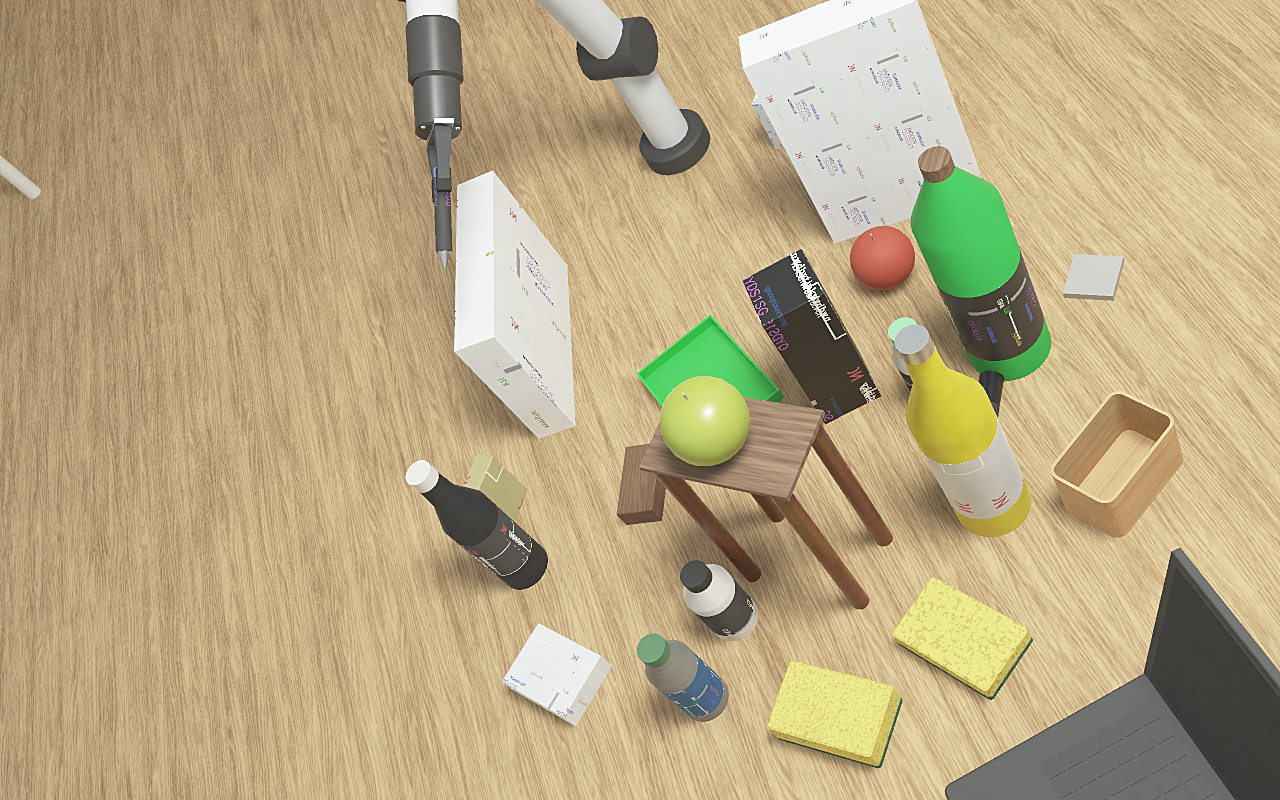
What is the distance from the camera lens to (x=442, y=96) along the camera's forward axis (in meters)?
1.40

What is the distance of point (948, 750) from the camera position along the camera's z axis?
1.24 meters

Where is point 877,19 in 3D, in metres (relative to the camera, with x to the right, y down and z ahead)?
(0.242, -0.388, 1.356)

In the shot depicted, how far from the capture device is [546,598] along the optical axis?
1.53m

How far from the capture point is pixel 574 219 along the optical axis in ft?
6.10

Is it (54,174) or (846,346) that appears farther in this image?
(54,174)

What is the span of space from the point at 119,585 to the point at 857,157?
1170 mm

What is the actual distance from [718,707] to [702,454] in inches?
12.66

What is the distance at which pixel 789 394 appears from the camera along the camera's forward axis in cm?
153.4

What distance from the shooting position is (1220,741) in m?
1.08

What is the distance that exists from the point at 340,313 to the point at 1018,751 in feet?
3.91

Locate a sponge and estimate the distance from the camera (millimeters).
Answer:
(962,637), 1260 millimeters

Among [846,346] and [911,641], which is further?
[846,346]

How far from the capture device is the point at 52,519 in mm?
2015

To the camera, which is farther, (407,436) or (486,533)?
(407,436)

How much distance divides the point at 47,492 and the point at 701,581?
1.22m

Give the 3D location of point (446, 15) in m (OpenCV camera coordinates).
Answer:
(-0.206, -0.409, 1.416)

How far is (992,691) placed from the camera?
1.23 meters
